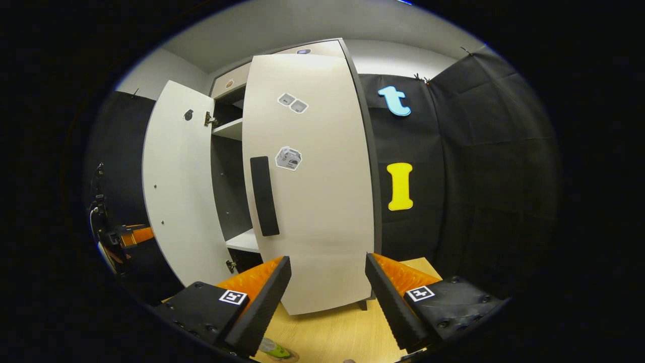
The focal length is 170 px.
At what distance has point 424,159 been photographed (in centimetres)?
83.0

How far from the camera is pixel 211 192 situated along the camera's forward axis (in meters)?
0.426

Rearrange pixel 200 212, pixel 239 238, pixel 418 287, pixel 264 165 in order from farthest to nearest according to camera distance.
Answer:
pixel 239 238
pixel 200 212
pixel 264 165
pixel 418 287

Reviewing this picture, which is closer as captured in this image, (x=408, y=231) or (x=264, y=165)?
(x=264, y=165)

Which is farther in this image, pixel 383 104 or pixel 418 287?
pixel 383 104

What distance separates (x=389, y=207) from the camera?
85.3 centimetres

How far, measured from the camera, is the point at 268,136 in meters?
0.318

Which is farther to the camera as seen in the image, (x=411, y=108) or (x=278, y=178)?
(x=411, y=108)

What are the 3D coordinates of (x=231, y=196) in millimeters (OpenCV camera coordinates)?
(-341, 48, 526)

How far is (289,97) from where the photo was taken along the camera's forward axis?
1.040 ft

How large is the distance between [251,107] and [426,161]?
3.130ft

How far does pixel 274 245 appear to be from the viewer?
0.330 m

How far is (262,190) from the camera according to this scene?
29.5 cm

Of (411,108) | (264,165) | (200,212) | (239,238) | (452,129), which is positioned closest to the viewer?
(264,165)

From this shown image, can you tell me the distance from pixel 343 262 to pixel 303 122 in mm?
378

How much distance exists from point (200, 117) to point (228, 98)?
15.2 centimetres

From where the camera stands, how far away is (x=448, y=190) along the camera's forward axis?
31.12 inches

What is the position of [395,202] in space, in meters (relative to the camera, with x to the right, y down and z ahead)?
(0.414, 0.110, 0.850)

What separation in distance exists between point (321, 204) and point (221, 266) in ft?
1.439

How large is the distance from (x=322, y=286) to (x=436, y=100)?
4.532 ft

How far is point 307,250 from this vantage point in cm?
33.8

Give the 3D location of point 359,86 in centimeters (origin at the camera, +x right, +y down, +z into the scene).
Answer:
(9.1, -28.5, 33.1)

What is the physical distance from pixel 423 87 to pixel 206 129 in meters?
1.407
